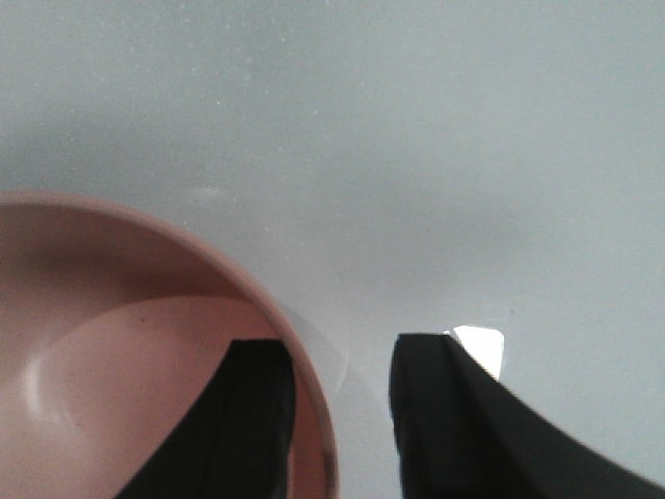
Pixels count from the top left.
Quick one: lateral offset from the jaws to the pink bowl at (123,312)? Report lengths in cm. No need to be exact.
Left 7 cm

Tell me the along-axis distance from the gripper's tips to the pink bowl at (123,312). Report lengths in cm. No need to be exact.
5 cm

